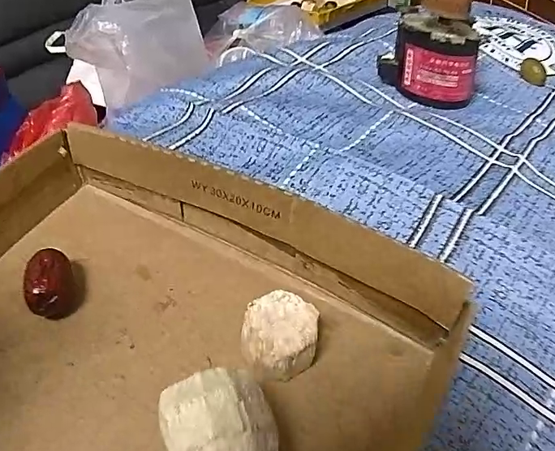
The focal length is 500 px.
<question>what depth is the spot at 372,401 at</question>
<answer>167 millimetres</answer>
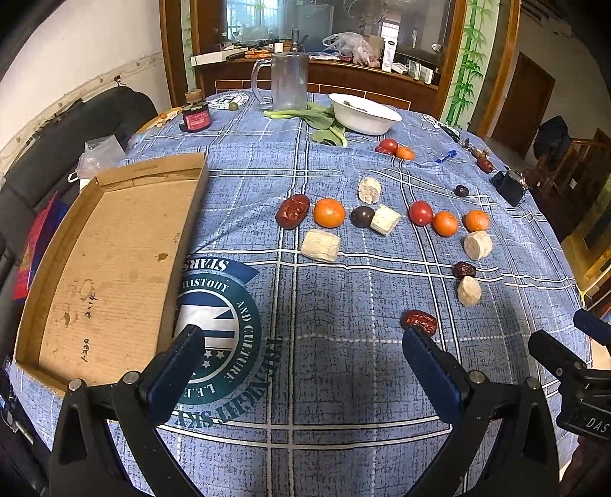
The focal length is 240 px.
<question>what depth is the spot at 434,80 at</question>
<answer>660 millimetres</answer>
